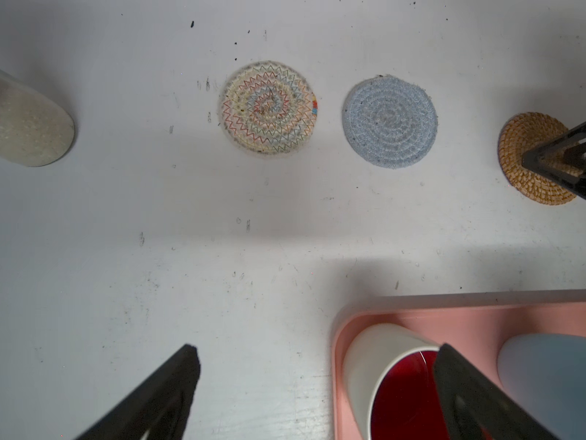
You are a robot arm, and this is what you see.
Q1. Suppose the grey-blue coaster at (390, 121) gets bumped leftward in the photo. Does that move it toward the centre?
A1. yes

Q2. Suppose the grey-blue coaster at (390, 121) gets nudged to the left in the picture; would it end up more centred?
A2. yes

